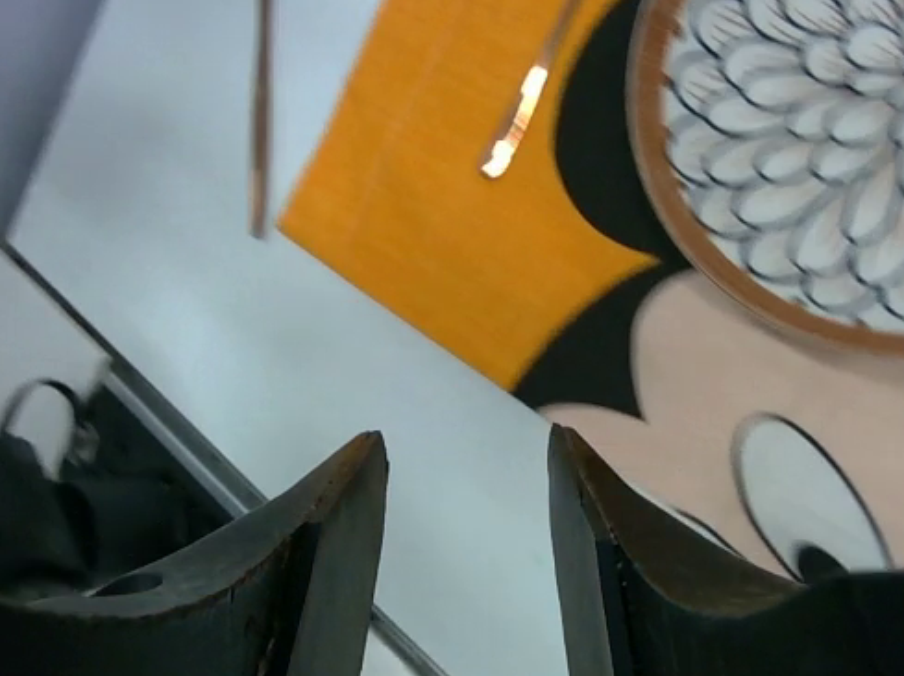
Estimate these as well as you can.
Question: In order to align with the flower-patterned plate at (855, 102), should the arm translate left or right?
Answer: right

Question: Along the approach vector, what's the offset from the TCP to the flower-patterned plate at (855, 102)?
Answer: 162 millimeters

